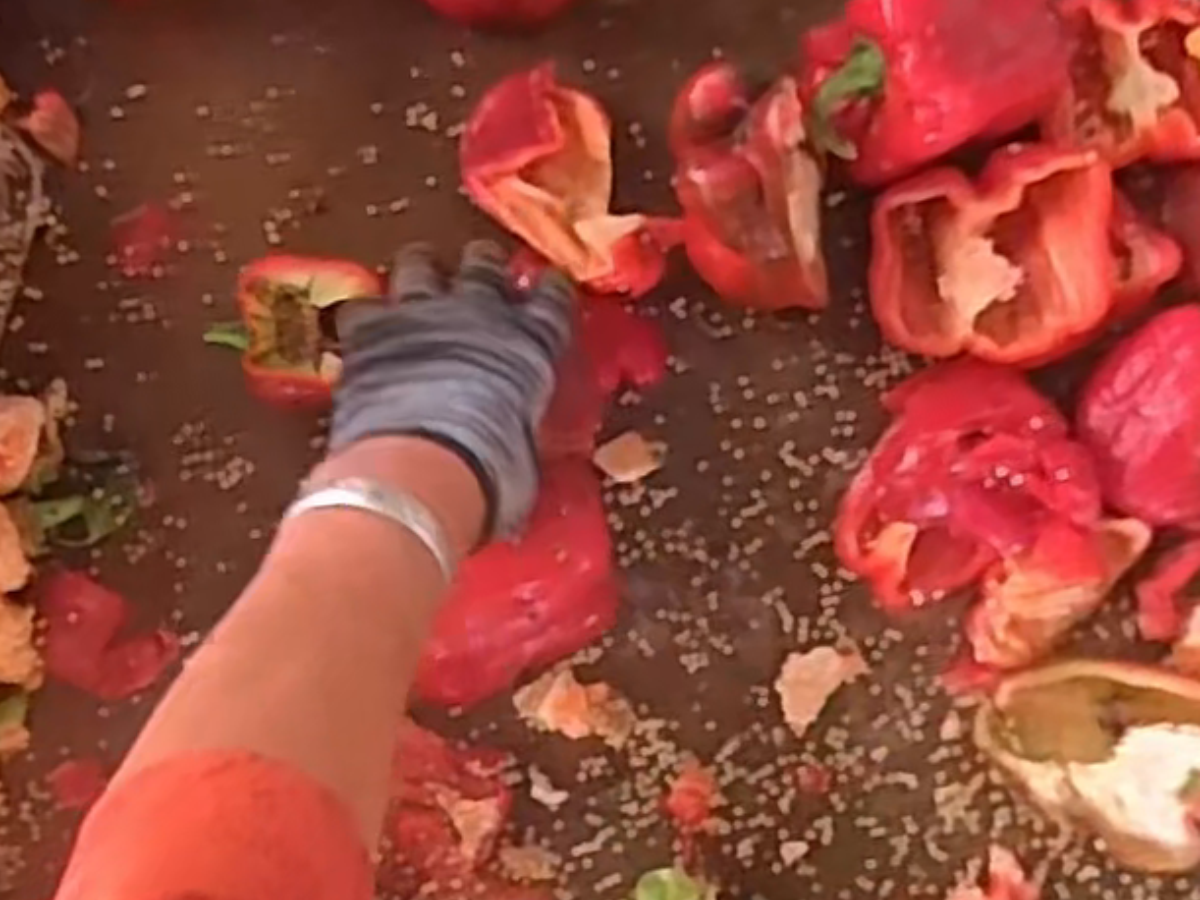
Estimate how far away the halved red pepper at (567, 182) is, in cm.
60.6
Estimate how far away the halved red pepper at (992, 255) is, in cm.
57.6
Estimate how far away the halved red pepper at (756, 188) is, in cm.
56.0
